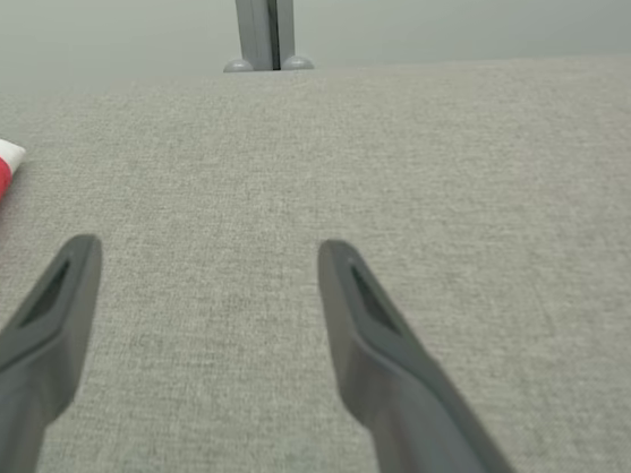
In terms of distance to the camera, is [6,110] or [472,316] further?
[6,110]

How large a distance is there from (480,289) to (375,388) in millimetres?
128

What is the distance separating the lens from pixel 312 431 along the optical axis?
0.532ft

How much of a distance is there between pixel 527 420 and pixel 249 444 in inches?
3.07

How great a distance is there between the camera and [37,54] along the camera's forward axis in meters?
0.646

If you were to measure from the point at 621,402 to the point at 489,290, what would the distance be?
0.163ft

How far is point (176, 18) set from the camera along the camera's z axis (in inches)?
24.38

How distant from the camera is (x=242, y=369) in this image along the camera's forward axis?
0.177 metres

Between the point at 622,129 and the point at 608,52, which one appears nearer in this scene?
the point at 622,129

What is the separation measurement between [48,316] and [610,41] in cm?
67.7

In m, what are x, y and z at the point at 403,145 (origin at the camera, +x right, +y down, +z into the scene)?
(0.041, -0.044, 0.276)

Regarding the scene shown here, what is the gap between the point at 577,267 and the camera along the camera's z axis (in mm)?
212

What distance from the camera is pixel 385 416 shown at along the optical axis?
8.1 centimetres

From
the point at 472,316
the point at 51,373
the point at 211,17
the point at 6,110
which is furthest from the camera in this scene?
the point at 211,17

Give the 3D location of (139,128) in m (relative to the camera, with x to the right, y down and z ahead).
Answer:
(-0.099, -0.062, 0.301)

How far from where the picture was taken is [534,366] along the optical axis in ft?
0.590

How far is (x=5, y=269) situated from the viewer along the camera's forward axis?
0.210m

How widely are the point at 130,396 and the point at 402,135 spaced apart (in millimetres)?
183

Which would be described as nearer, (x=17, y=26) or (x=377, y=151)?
(x=377, y=151)

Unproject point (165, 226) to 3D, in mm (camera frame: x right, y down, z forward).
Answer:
(-63, -4, 228)

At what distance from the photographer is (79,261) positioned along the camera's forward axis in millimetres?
90

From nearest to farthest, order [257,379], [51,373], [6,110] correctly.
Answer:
[51,373], [257,379], [6,110]

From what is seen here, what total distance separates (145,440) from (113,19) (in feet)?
1.941
